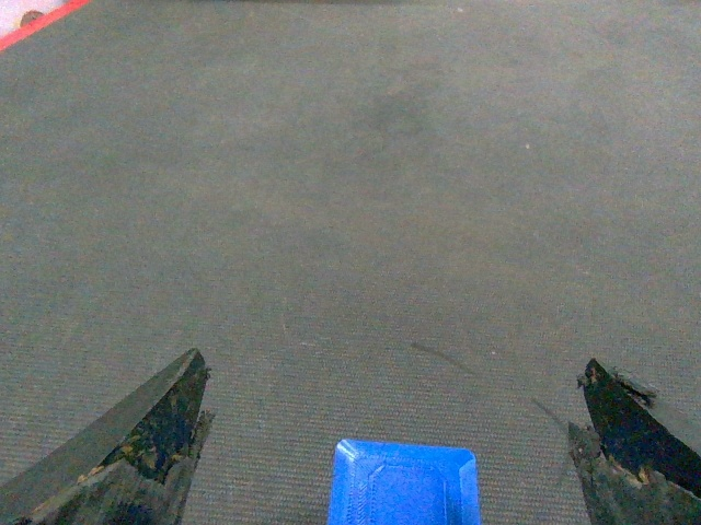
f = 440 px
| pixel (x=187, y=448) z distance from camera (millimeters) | 89 |
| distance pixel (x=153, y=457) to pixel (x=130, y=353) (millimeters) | 198 |
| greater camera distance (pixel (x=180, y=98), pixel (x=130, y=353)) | pixel (x=180, y=98) |
